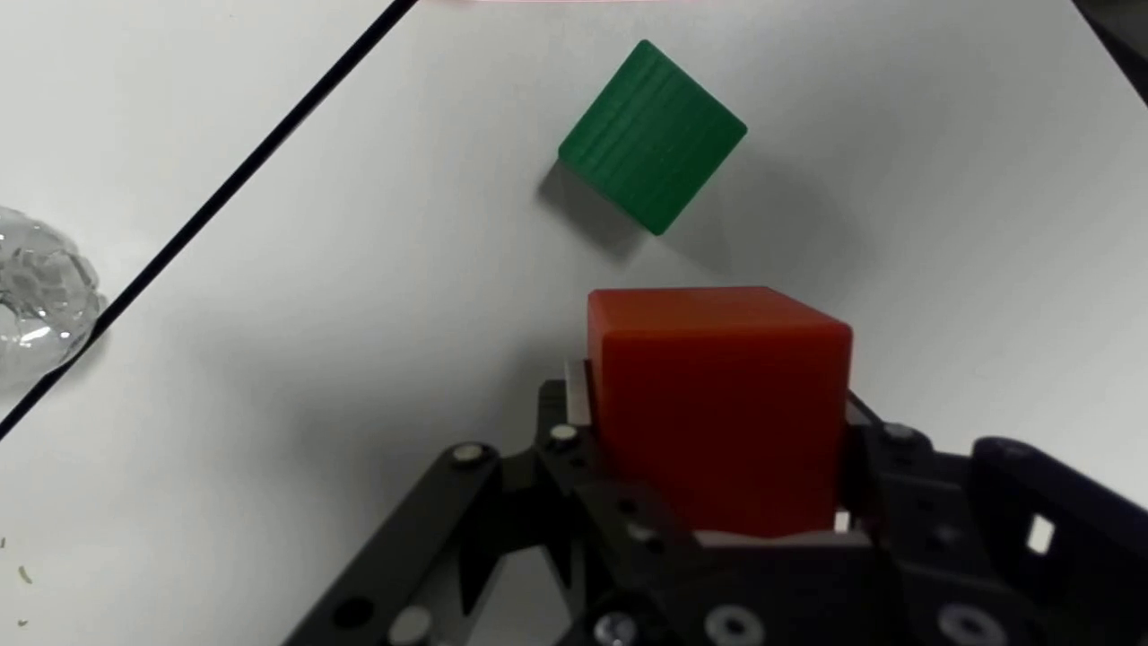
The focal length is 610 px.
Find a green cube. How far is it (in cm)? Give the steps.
Pixel: (654, 137)
Edge pixels: (604, 196), (696, 83)
Apparent size = √((696 - 604)² + (196 - 83)²) = 146 px
Actual size ≈ 5.0 cm
Distance from the camera = focal length × actual size / apparent size = 610 × 5.0 / 146 = 20.9 cm
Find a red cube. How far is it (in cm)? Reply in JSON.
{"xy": [717, 405], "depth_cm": 13.0}
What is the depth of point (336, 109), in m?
0.266
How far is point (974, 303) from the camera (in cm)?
27.8
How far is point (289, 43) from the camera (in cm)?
26.2
